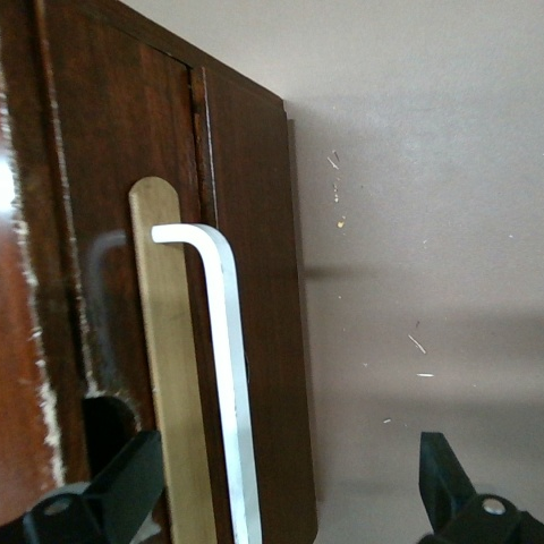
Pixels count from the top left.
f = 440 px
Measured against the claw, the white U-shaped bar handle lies left.
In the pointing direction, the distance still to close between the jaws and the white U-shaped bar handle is 1.6 cm.
